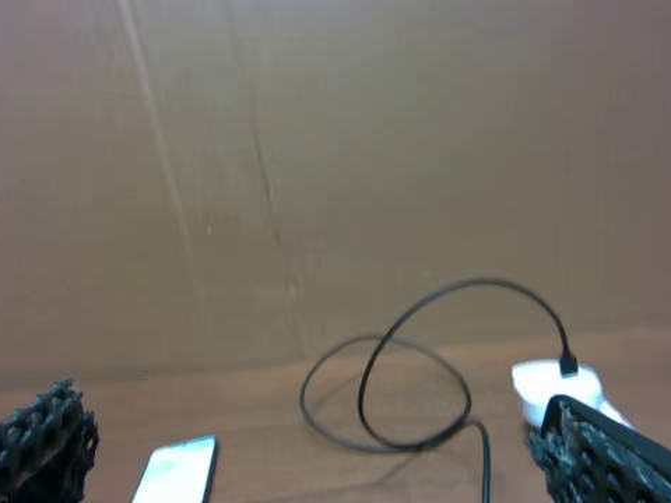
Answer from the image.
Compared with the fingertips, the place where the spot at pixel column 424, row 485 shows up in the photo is lower.
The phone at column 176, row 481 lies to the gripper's left.
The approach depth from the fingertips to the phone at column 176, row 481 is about 24.0cm.
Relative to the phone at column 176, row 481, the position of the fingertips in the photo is higher.
